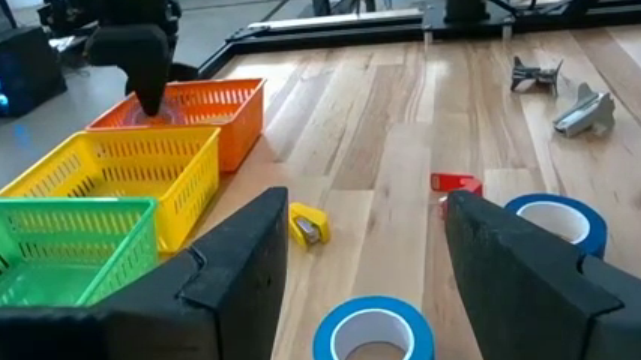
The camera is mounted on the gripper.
[request] How far is the green basket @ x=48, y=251 displaced sideways from the gripper fingers? [metres] Just the number. Positive means left.
[reply] +0.221
[request] need to line up on the blue roll @ x=376, y=318, how much each way
[metres] Just the number. Count left and down as positive.
[reply] (-0.017, +0.128)
[request] Ignoring left-right and up-down, how far ahead of the fingers along the tool axis is the green basket? [metres] Just the number.
[reply] 0.218
[request] How far must the end effector move forward until its tips are level with the blue roll @ x=376, y=318? [metres] Just the number.
[reply] 0.116
[request] In the tool frame, where vertically is the green basket compared with the gripper's line of pointing? [metres] Just the number. Positive means down.
[reply] +0.154
